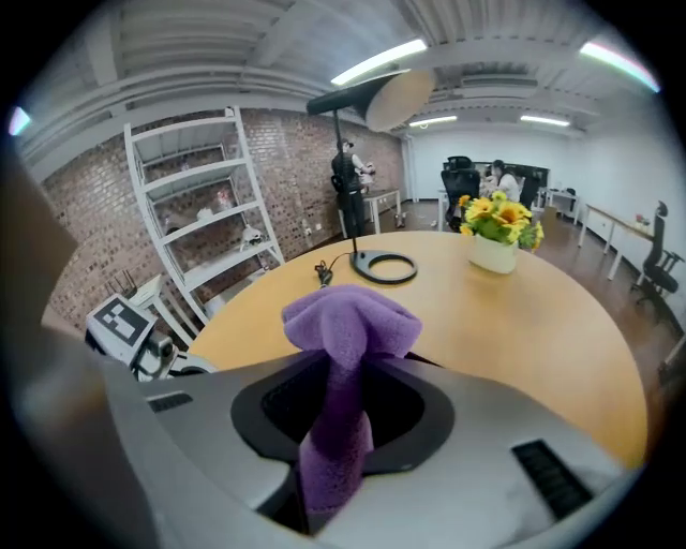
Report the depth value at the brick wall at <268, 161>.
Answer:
1.83 metres
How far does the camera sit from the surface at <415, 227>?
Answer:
2.81 metres
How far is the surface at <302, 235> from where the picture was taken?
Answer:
2.50 metres
